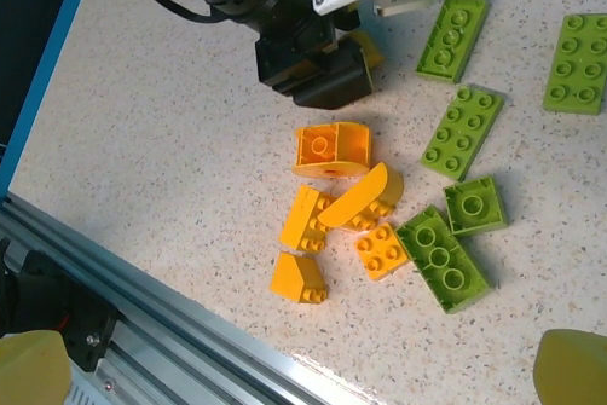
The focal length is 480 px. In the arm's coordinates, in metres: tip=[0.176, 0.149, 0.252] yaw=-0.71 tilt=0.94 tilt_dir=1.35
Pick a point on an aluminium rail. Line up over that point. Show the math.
Aluminium rail: pixel (183, 354)
Spot straight below the gripper: (516, 341)
Error right in the picture ~ -0.284 m
Error up in the picture ~ -0.010 m
Picture right, in the arm's axes = (cos(yaw), sin(yaw)) = (cos(-0.71), sin(-0.71)) = (0.758, -0.652)
Picture up, in the arm's axes = (-sin(yaw), cos(yaw)) = (0.652, 0.758)
Move = error right * picture right + error up * picture up = -0.284 * (0.758, -0.652) + (-0.010) * (0.652, 0.758) = (-0.222, 0.178) m
Goal = tip + move = (0.176, 0.149) + (-0.222, 0.178) = (-0.046, 0.327) m
Distance to move = sqrt((-0.222)**2 + 0.178**2) = 0.285 m
Lined up before moving (within 0.02 m)? 0.285 >= 0.02, so no
